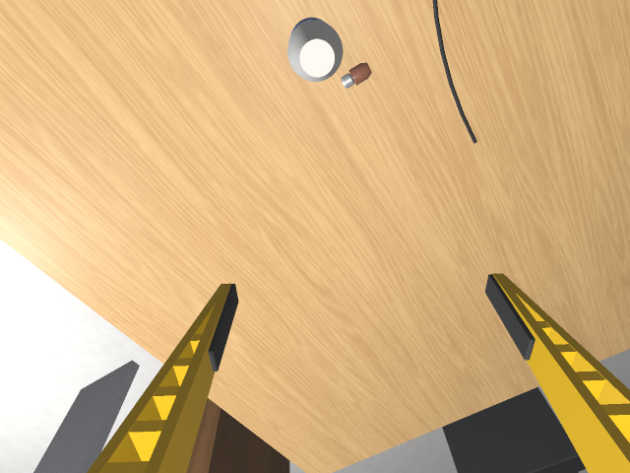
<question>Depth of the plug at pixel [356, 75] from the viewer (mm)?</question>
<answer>The camera is 478 mm from the plug at pixel [356, 75].</answer>
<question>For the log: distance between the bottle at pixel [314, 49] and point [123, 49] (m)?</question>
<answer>It comes to 0.279 m.</answer>
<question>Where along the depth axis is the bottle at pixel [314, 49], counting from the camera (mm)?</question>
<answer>That's 330 mm.</answer>
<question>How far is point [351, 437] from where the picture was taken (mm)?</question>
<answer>That's 893 mm.</answer>
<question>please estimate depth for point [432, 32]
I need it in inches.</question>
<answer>Its depth is about 18.6 in.</answer>
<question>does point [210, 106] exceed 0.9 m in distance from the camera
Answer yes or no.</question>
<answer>No</answer>
